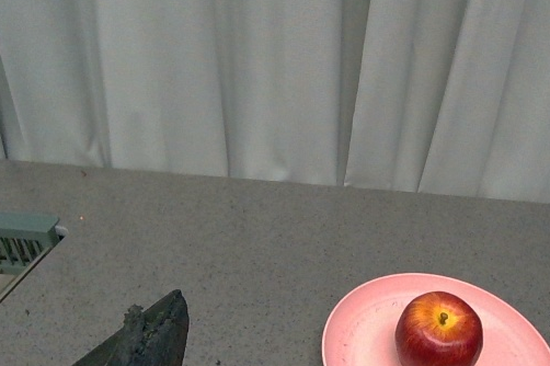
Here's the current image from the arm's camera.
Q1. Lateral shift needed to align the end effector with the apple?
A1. 9.1 cm right

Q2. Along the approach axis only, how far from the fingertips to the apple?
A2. ~21.2 cm

